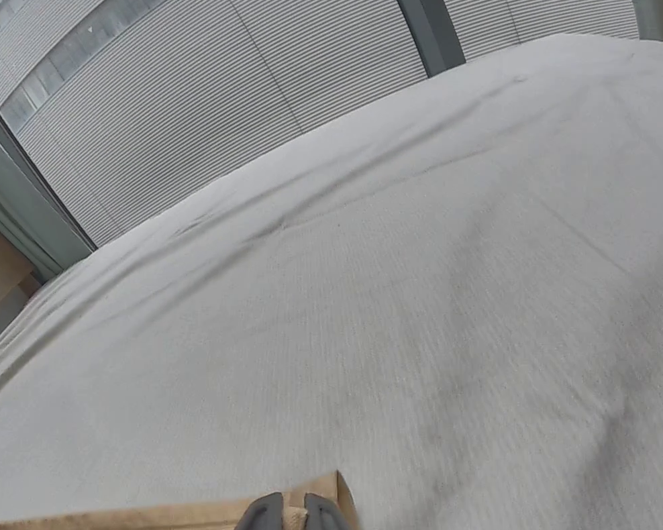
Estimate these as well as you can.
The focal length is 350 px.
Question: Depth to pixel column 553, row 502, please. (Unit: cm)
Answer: It's about 8.3cm away.

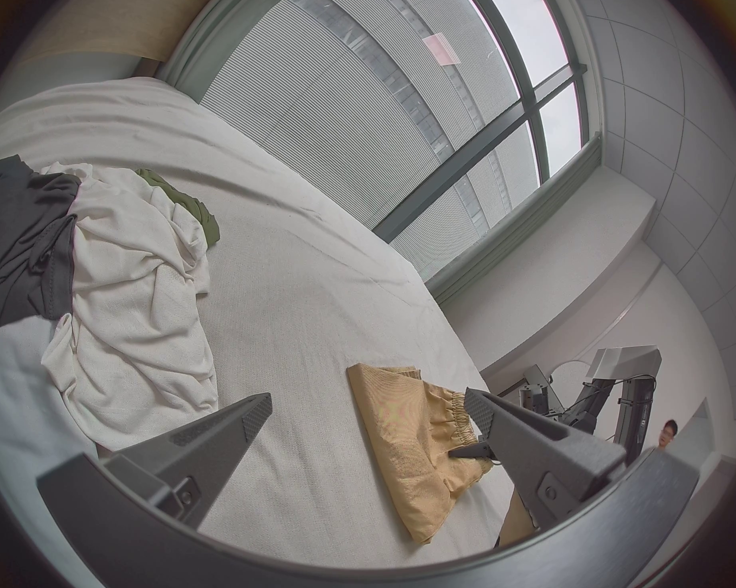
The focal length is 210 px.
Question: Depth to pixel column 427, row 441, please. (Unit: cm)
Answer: It's about 27.4cm away.

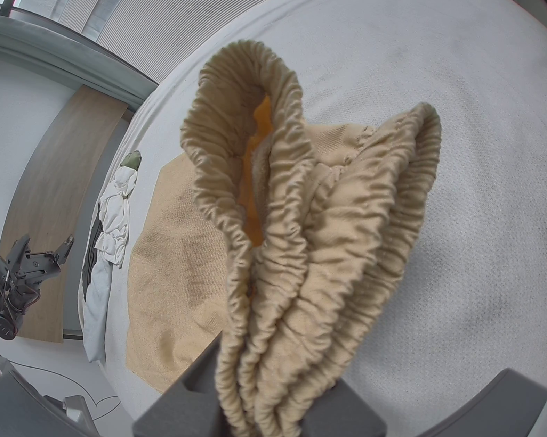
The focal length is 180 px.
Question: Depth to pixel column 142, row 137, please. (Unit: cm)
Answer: It's about 47.7cm away.

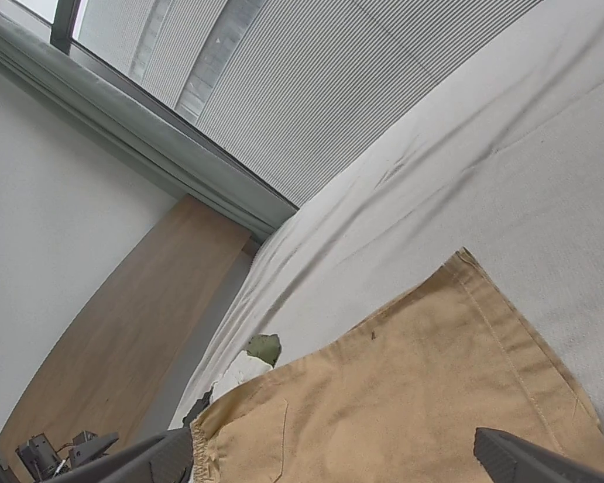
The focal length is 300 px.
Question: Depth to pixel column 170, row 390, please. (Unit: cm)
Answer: It's about 97.4cm away.

